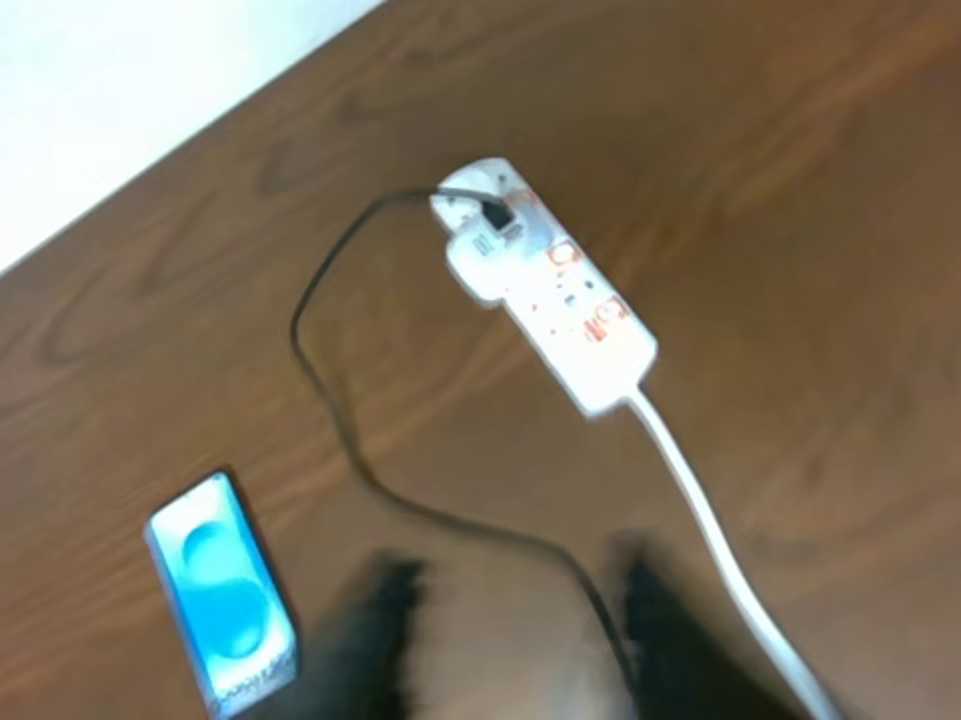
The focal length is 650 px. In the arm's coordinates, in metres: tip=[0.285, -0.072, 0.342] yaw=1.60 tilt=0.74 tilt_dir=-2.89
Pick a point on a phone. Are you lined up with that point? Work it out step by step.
Phone: at (209, 559)
Where the gripper would land if it went straight down: (602, 563)
Gap right in the picture ≈ -0.285 m
Gap up in the picture ≈ -0.001 m
Picture right, in the arm's axes = (cos(yaw), sin(yaw)) = (cos(1.60), sin(1.60)) = (-0.029, 1.000)
Picture up, in the arm's axes = (-sin(yaw), cos(yaw)) = (-1.000, -0.029)
Move = gap right × picture right + gap up × picture up = -0.285 × (-0.029, 1.000) + (-0.001) × (-1.000, -0.029) = (0.009, -0.285) m
New position = tip + move = (0.285, -0.072) + (0.009, -0.285) = (0.294, -0.357) m
Distance to move = √(0.009² + (-0.285)²) = 0.285 m
Lined up (within 0.02 m)? 0.285 ≥ 0.02, so no
